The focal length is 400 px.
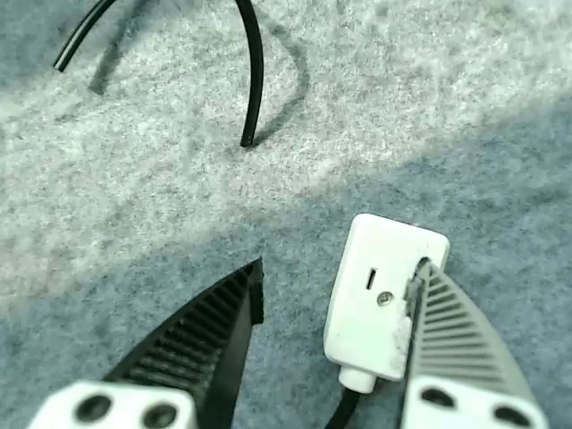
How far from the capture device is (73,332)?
0.14 m

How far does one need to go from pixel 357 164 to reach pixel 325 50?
0.04 meters

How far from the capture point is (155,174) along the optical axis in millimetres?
145

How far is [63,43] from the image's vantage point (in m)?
0.15

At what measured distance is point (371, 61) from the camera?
0.15m

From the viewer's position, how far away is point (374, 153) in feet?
0.47

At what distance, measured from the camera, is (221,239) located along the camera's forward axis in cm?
14.2

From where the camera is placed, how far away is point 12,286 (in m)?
0.15

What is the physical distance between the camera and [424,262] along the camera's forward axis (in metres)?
0.12

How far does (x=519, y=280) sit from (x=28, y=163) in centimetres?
18.2

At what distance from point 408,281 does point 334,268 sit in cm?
2.6

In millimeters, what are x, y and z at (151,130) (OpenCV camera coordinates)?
(-49, -31, 147)

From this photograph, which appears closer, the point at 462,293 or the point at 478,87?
the point at 462,293

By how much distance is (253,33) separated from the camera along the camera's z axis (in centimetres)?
12.5

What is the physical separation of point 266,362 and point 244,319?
4.2cm

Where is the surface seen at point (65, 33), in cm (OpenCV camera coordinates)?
(-8.4, -6.9, 15.3)

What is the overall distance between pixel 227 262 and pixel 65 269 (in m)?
0.06

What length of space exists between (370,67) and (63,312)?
14.2 cm

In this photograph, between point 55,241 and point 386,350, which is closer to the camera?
point 386,350

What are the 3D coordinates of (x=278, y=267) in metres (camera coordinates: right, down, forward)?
(-0.003, 0.018, 0.141)

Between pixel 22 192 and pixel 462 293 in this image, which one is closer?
pixel 462 293
